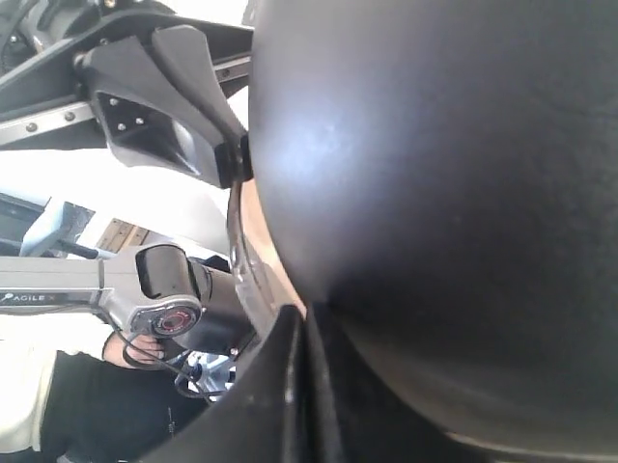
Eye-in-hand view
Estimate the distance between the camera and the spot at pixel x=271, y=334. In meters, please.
From where the picture was taken, the spot at pixel x=271, y=334 is about 0.099 m away.
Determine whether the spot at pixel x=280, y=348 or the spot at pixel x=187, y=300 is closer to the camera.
Between the spot at pixel x=280, y=348 and the spot at pixel x=187, y=300, the one closer to the camera is the spot at pixel x=280, y=348.
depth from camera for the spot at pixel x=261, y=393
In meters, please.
The estimated depth of the spot at pixel x=261, y=393 from the camera is 0.077 m.
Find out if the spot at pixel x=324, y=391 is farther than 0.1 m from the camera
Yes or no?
No
